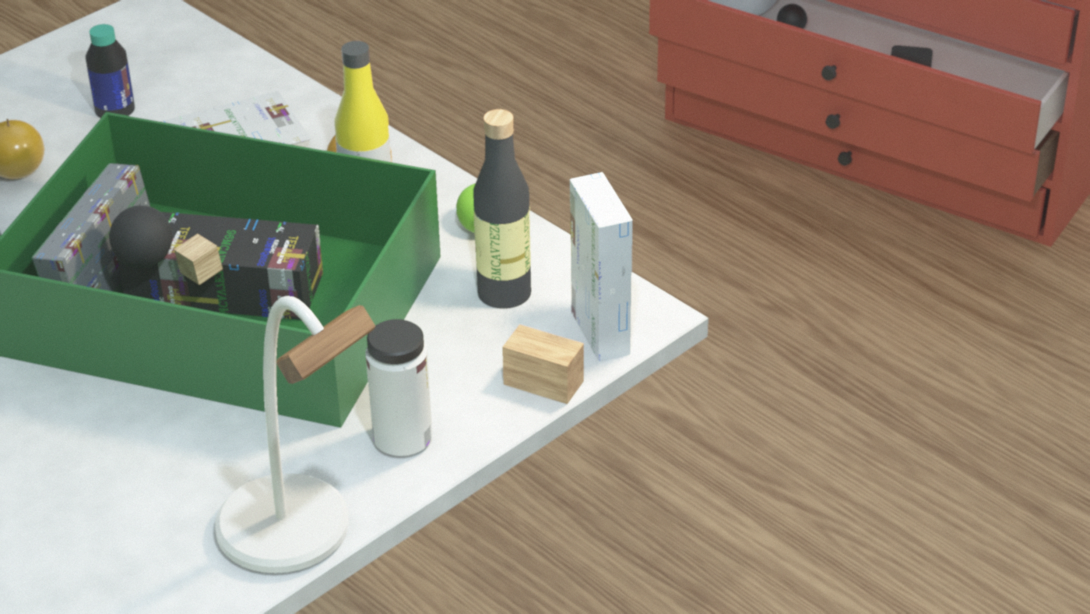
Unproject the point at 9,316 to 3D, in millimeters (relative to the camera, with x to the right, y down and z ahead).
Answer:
(-562, 10, 2257)

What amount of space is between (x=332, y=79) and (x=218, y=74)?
168.0 cm

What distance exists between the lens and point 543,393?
223.3 cm

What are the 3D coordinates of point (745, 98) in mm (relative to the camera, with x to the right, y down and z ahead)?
(375, -389, 4017)

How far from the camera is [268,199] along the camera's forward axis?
244.7 centimetres

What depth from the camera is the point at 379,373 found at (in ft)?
6.885

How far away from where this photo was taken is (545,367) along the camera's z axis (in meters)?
2.208

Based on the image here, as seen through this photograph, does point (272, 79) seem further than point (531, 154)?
No

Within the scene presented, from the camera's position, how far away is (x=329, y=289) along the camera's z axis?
237.7 centimetres

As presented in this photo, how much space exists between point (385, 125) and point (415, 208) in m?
0.133

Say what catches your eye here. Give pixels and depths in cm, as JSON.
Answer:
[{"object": "bottle", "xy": [501, 220], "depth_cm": 227.5}, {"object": "block", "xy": [543, 364], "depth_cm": 220.7}]

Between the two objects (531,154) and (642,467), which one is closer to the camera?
(642,467)

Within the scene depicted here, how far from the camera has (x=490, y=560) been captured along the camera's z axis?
332.8cm

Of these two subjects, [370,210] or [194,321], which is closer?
[194,321]

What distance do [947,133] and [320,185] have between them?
1708 millimetres

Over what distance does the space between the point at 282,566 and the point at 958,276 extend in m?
2.101

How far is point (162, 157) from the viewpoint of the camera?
2459 millimetres

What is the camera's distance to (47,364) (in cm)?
228.5
